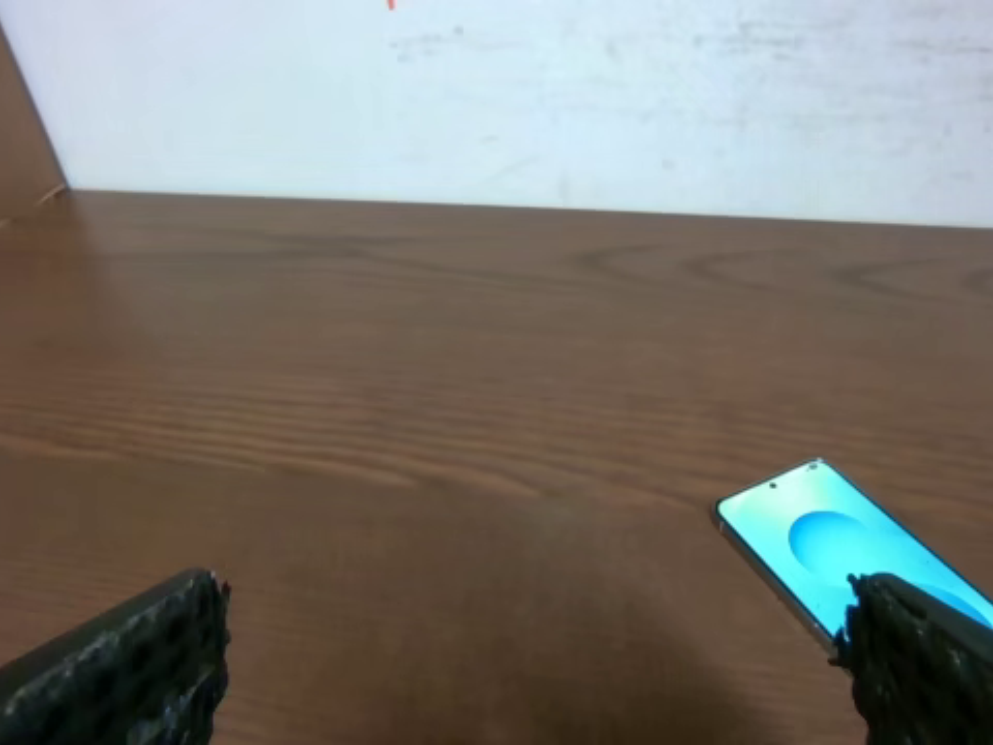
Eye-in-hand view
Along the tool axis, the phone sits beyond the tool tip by 6.5 inches.
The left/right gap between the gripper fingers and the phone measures 4.8 inches to the right.
